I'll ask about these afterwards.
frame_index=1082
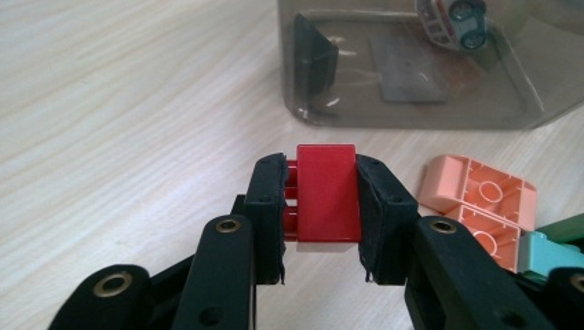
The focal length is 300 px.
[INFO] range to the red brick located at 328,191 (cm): 10.2
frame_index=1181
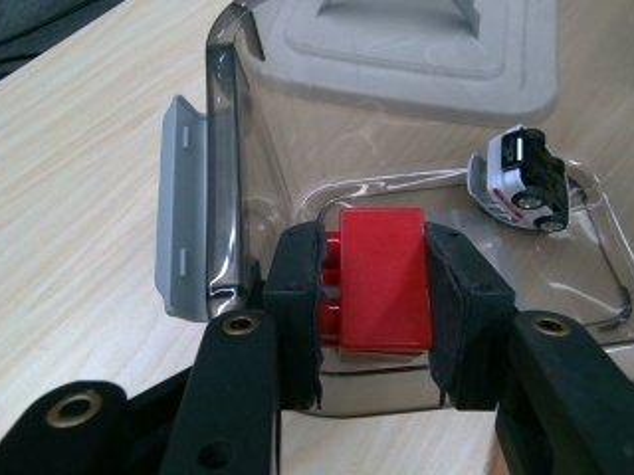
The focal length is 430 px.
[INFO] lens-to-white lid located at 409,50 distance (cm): 31.9
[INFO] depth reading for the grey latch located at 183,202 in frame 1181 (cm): 15.5
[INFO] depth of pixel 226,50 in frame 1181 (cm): 15.7
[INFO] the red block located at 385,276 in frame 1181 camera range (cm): 10.2
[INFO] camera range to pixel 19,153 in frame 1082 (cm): 19.0
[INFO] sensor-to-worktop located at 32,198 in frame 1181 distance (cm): 28.9
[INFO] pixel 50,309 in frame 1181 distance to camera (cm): 25.5
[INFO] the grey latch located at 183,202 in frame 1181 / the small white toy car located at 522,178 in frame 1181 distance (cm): 16.2
